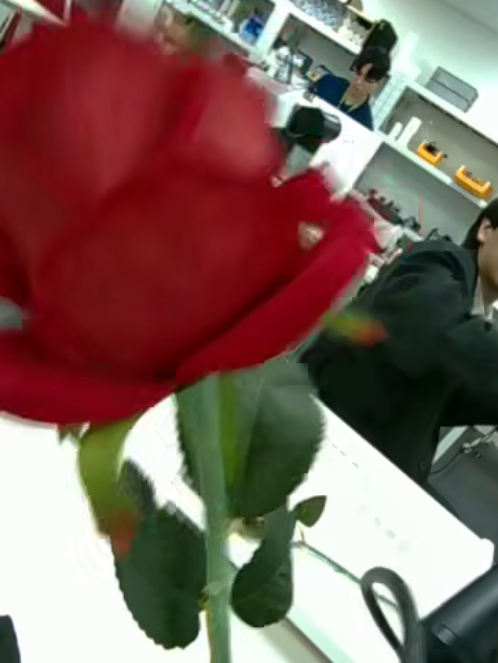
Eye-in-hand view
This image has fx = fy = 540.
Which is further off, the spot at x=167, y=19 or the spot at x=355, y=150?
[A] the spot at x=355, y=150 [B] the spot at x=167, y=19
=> [B]
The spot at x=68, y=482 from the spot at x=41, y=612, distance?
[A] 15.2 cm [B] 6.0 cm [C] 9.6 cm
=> [A]
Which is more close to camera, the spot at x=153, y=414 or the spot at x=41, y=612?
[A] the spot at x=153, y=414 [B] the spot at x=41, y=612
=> [B]
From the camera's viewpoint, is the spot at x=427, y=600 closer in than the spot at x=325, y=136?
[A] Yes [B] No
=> [A]
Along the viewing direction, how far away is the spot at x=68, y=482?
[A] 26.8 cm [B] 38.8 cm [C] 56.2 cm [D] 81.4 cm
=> [C]
